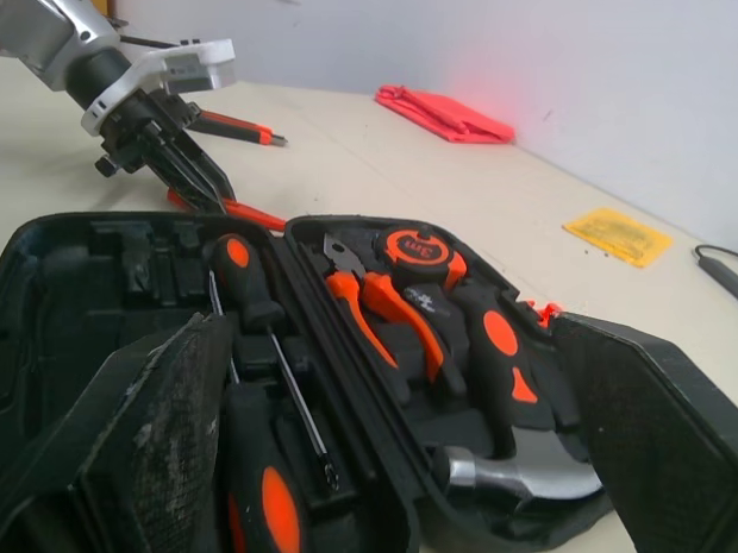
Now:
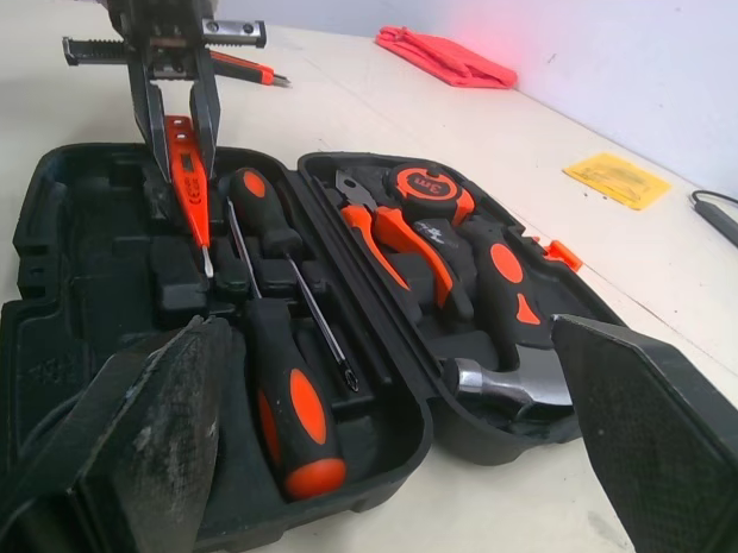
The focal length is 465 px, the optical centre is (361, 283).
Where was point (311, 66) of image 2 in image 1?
[308, 125]
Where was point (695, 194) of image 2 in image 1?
[698, 249]
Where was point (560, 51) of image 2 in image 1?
[554, 108]
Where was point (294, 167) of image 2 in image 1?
[281, 232]
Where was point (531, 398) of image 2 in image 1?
[530, 492]
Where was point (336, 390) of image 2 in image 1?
[315, 486]
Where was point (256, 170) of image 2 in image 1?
[241, 237]
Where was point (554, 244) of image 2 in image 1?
[550, 307]
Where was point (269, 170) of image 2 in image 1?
[254, 236]
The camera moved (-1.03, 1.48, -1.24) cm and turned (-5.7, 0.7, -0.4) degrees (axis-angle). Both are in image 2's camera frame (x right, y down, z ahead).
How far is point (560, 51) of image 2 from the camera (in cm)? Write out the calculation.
In image 1: (554, 108)
Lens distortion: small
With the camera's turn undone = (554, 108) rotated by (5.7, -0.7, 0.4) degrees = (557, 55)
Disparity in y = 55 - 51 = 4 px, too small to triangulate
Depth by eye ≈ 76.1 cm
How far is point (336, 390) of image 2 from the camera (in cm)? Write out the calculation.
In image 1: (315, 486)
Lens distortion: small
With the camera's turn undone = (315, 486) rotated by (5.7, -0.7, 0.4) degrees = (310, 433)
Disparity in y = 433 - 390 = 43 px
Pixels from centre = 433 - 283 = 150 px
Depth = (focal length · move down - pixels from centre · move ahead) / disparity = (465 · 1.48 - 150 · (-1.24)) / 43 = (688.2 - (-186)) / 43 = 874.2 / 43 = 20.3 cm
